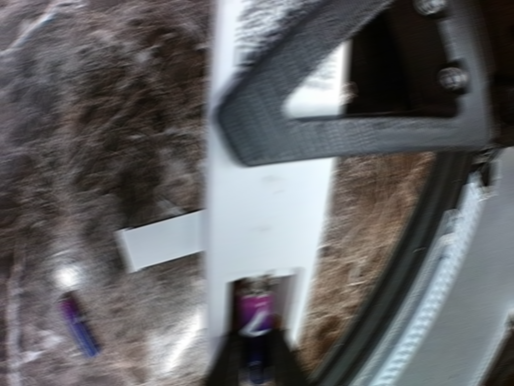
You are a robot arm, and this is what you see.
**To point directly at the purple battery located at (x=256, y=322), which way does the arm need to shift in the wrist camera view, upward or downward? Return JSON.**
{"value": "up"}

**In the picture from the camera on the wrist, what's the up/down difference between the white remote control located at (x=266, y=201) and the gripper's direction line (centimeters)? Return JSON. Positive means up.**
{"up_cm": 5.6}

